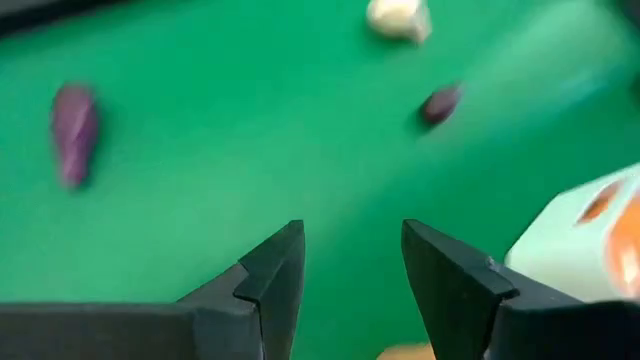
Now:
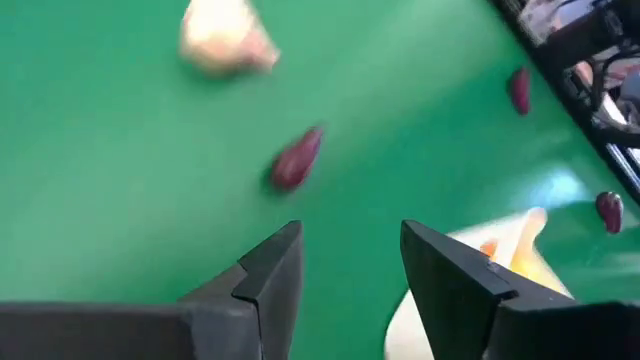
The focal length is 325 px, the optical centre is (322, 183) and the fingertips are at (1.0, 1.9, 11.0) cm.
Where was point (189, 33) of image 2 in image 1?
[377, 5]
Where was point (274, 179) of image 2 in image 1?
[424, 114]
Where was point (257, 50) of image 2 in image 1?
[419, 21]
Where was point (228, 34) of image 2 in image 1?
[405, 5]
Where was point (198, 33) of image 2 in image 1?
[383, 4]
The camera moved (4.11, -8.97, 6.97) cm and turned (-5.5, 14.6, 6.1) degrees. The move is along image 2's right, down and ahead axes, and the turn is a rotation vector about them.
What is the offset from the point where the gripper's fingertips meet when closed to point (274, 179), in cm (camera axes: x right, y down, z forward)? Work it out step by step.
Match in image 1: (424, 114)
Lens distortion: small
Corrected for the turn = (424, 114) rotated by (5.5, -14.6, -6.1) degrees = (330, 78)
Disparity in y = 78 − 179 = -101 px
Pixels from centre = 78 − 183 = -105 px
Depth = (focal length × move down − pixels from centre × move ahead) / disparity = (325 × (-8.97) − (-105) × 6.97) / (-101) = (-2915.25 − (-731.85)) / (-101) = -2183.4 / (-101) = 21.6 cm
Right of the camera = (x − centre x) × depth / focal length = (274 − 322) × 21.6 / 325 = -3.2 cm
Down from the camera = (y − centre y) × depth / focal length = (179 − 183) × 21.6 / 325 = -0.3 cm
From the fingertips = (right, down, depth) − fingertips = (-3.2, -0.3, 21.6) − (1.0, 1.9, 11.0) = (-4.2, -2.2, 10.6) cm
Between the fingers? no
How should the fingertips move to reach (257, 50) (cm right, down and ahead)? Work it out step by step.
Match in image 1: (419, 21)
Lens distortion: small
Corrected for the turn = (419, 21) rotated by (5.5, -14.6, -6.1) degrees = (317, -19)
Disparity in y = -19 − 50 = -69 px
Pixels from centre = -19 − 183 = -202 px
Depth = (focal length × move down − pixels from centre × move ahead) / disparity = (325 × (-8.97) − (-202) × 6.97) / (-69) = (-2915.25 − (-1407.94)) / (-69) = -1507.31 / (-69) = 21.8 cm
Right of the camera = (x − centre x) × depth / focal length = (257 − 322) × 21.8 / 325 = -4.4 cm
Down from the camera = (y − centre y) × depth / focal length = (50 − 183) × 21.8 / 325 = -8.9 cm
From the fingertips = (right, down, depth) − fingertips = (-4.4, -8.9, 21.8) − (1.0, 1.9, 11.0) = (-5.4, -10.8, 10.8) cm
Between the fingers? no
